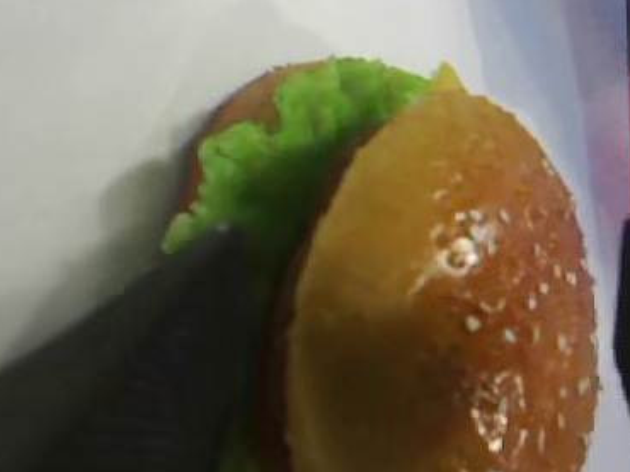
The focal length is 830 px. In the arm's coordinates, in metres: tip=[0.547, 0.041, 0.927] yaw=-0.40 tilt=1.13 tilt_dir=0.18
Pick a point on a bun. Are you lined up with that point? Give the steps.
Bun: pixel (445, 358)
Where the gripper would land if lowered straight down: (415, 311)
Error right in the picture ≈ 0.003 m
Error up in the picture ≈ -0.007 m
Picture right, in the arm's axes = (cos(yaw), sin(yaw)) = (cos(-0.40), sin(-0.40)) = (0.921, -0.389)
Picture up, in the arm's axes = (-sin(yaw), cos(yaw)) = (0.389, 0.921)
Move = error right × picture right + error up × picture up = 0.003 × (0.921, -0.389) + (-0.007) × (0.389, 0.921) = (0.000, -0.008) m
Target = tip + move = (0.547, 0.041) + (0.000, -0.008) = (0.547, 0.033) m
Distance to move = √(0.000² + (-0.008)²) = 0.008 m
Lined up (within 0.02 m)? 0.008 < 0.02, so yes
